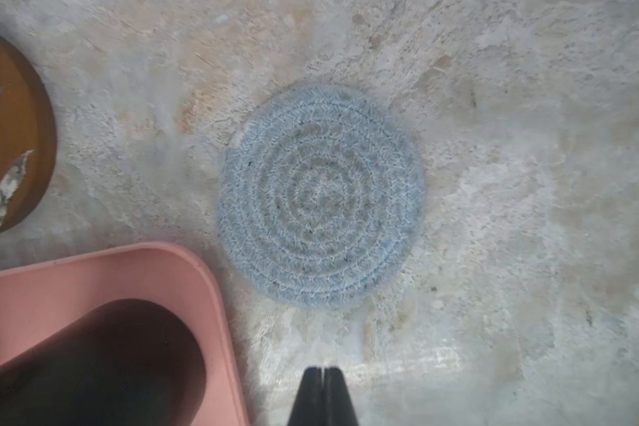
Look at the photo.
**How wide should I open the fingers to get around the grey-blue coaster?**
~0.108 m

